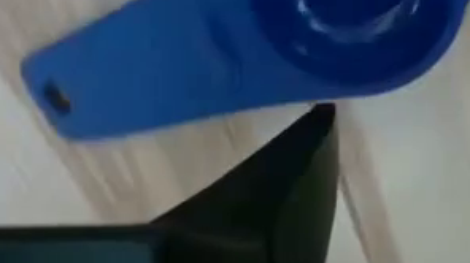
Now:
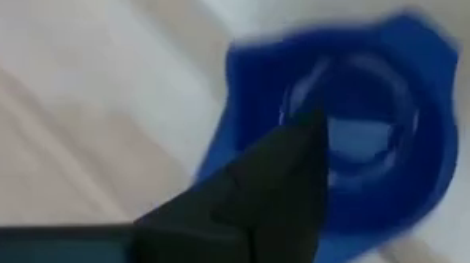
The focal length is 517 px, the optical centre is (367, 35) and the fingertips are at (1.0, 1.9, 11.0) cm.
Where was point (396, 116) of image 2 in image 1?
out of view
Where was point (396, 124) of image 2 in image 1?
[403, 1]
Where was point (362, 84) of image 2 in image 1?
out of view
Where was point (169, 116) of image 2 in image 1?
out of view
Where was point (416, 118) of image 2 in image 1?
[417, 1]
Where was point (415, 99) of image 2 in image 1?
out of view
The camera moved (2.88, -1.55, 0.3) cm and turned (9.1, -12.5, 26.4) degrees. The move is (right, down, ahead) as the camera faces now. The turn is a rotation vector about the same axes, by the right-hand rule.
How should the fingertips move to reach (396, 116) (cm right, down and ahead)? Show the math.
In image 1: out of view, so can't triangulate
Depth ≈ 12.7 cm
Right of the camera = (x - centre x) * depth / focal length = (396 - 367) * 12.7 / 517 = 0.7 cm
Down from the camera = (y - centre y) * depth / focal length = (116 - 35) * 12.7 / 517 = 2.0 cm
From the fingertips = (right, down, depth) - fingertips = (0.7, 2.0, 12.7) - (1.0, 1.9, 11.0) = (-0.3, 0.1, 1.7) cm
Between the fingers? no
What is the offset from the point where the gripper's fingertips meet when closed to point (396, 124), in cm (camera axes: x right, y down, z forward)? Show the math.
In image 1: (403, 1)
Lens distortion: small
Without the rotation = (403, 1) rotated by (-9.1, 12.5, -26.4) degrees = (515, 42)
Shift in x = 515 - 396 = 119 px
Pixels from centre = 515 - 367 = 148 px
Depth = (focal length * move right - pixels from centre * move ahead) / shift = (517 * 2.88 - 148 * 0.3) / 119 = (1488.96 - 44.4) / 119 = 1444.56 / 119 = 12.1 cm
Right of the camera = (x - centre x) * depth / focal length = (396 - 367) * 12.1 / 517 = 0.7 cm
Down from the camera = (y - centre y) * depth / focal length = (124 - 35) * 12.1 / 517 = 2.1 cm
From the fingertips = (right, down, depth) - fingertips = (0.7, 2.1, 12.1) - (1.0, 1.9, 11.0) = (-0.3, 0.2, 1.1) cm
Between the fingers? maybe
